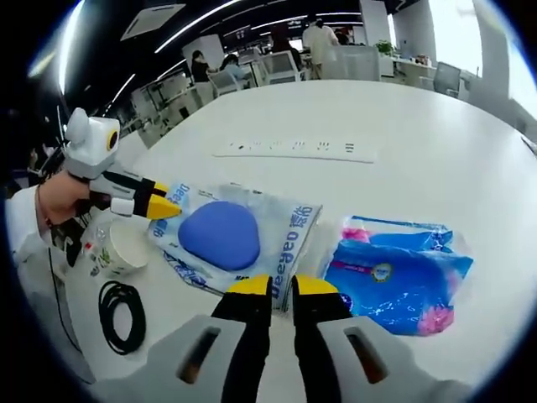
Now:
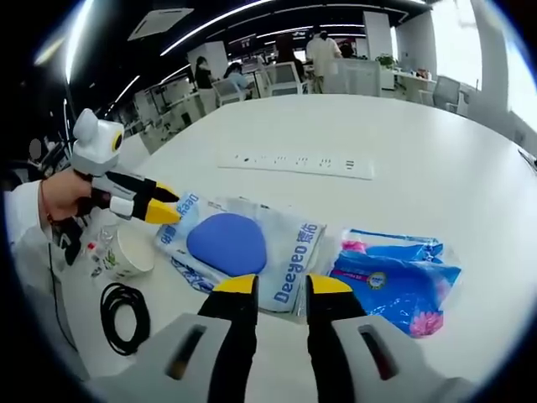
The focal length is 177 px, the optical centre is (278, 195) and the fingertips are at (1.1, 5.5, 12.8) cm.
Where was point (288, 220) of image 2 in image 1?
[281, 204]
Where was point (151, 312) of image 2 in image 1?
[146, 310]
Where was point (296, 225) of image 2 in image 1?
[289, 209]
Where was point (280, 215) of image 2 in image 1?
[273, 200]
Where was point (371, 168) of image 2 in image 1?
[373, 151]
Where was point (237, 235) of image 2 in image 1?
[229, 224]
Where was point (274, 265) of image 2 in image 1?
[267, 256]
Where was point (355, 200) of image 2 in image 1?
[355, 184]
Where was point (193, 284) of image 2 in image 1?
[185, 278]
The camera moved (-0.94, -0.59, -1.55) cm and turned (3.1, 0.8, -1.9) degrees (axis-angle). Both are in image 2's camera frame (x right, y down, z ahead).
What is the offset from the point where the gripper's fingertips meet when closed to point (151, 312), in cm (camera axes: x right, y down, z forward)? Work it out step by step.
In image 1: (146, 310)
Lens distortion: too large to triangulate
Depth by eye ≈ 14.0 cm
Right of the camera ≈ -15.9 cm
Down from the camera ≈ 14.8 cm
Offset = (right, down, depth) − fingertips = (-15.9, 14.8, 14.0) − (1.1, 5.5, 12.8) = (-17.0, 9.3, 1.2) cm
Is that point where the fingertips would close? no
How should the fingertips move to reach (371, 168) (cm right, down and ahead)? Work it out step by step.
In image 1: (373, 151)
Lens distortion: too large to triangulate
Depth by eye ≈ 25.9 cm
Right of the camera ≈ 15.2 cm
Down from the camera ≈ -4.4 cm
Offset = (right, down, depth) − fingertips = (15.2, -4.4, 25.9) − (1.1, 5.5, 12.8) = (14.1, -9.9, 13.1) cm
Is that point where the fingertips would close? no
